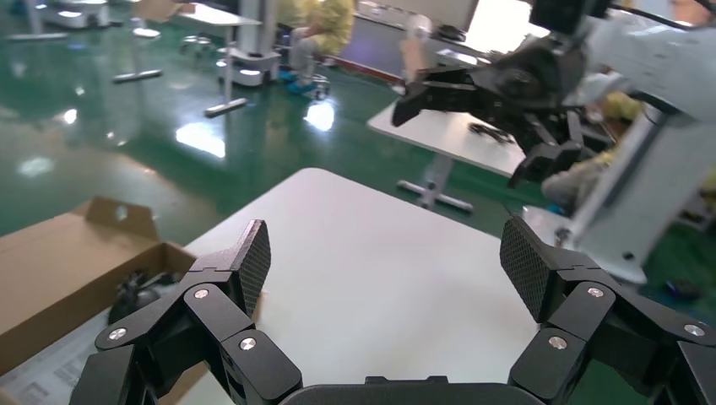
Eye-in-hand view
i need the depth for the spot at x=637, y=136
1.46 m
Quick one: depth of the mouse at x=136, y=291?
0.42 m
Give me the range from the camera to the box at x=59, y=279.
0.45 m
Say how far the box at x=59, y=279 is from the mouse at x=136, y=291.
0.12 m
